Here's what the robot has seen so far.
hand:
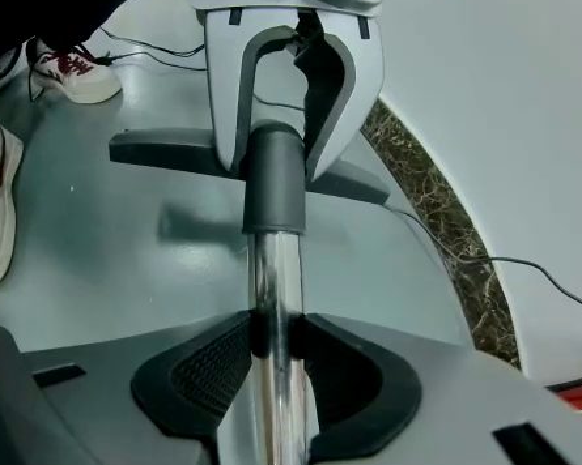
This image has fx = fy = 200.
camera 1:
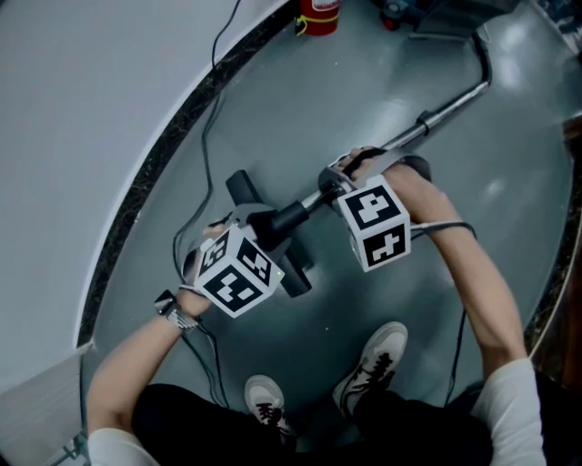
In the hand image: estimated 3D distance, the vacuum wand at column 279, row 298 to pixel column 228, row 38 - 144 mm
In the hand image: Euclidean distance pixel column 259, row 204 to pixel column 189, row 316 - 182 mm
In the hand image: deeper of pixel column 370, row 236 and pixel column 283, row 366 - Pixel column 370, row 236
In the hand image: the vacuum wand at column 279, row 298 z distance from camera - 106 mm
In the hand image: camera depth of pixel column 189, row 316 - 209 mm
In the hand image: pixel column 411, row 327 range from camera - 301 mm
